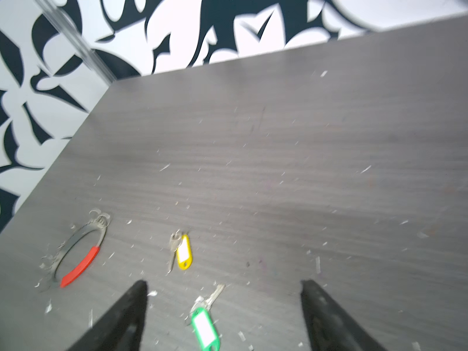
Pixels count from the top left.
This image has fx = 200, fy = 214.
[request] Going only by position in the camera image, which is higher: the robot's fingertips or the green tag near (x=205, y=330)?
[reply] the robot's fingertips
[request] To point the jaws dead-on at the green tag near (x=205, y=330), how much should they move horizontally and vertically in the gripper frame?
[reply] left by 2.2 cm / down by 16.9 cm
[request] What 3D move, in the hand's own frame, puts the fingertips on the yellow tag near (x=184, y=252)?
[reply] left by 5.9 cm / down by 13.8 cm / forward by 15.3 cm
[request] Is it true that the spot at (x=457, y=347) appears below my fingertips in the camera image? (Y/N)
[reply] Y
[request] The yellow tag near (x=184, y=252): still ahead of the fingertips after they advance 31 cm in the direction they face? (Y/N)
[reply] N
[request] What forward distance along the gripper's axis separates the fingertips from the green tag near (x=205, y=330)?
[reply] approx. 7.1 cm
